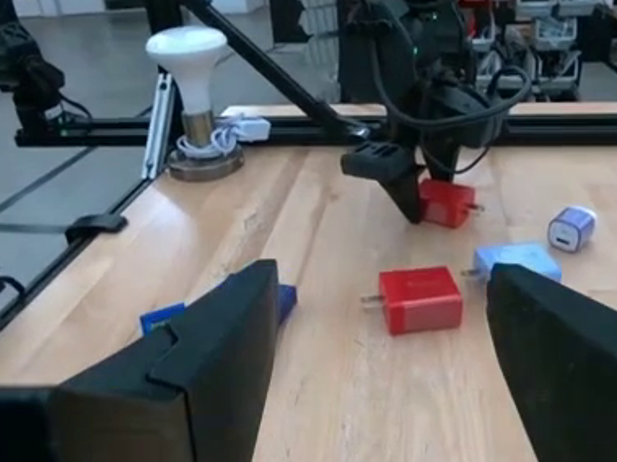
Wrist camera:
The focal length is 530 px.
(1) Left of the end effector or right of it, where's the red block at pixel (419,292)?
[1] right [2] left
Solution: [1] right
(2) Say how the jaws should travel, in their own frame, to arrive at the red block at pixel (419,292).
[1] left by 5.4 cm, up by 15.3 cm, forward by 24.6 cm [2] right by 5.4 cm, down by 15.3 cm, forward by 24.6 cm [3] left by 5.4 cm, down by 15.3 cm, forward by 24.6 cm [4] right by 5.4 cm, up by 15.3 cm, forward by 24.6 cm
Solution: [2] right by 5.4 cm, down by 15.3 cm, forward by 24.6 cm
